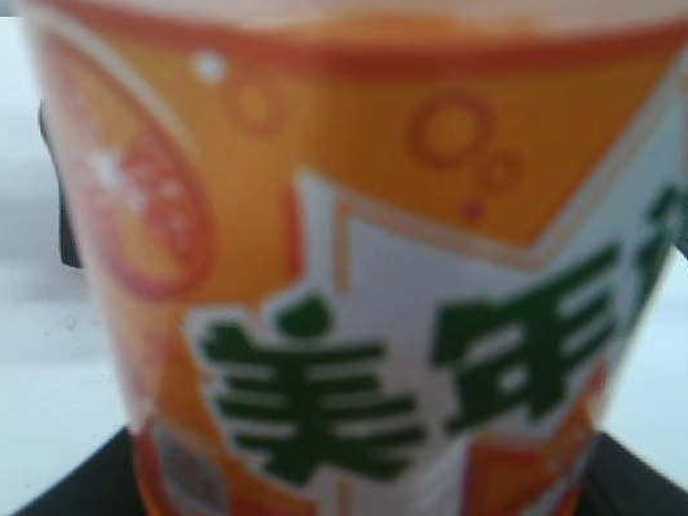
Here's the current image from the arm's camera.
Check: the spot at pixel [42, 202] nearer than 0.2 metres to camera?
no
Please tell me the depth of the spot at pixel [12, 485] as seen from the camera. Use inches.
7.1 inches
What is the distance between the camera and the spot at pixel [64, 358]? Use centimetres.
21.3 centimetres
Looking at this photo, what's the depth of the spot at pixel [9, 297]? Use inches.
9.1 inches
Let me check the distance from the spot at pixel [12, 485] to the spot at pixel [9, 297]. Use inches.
3.0 inches
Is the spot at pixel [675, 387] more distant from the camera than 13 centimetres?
yes
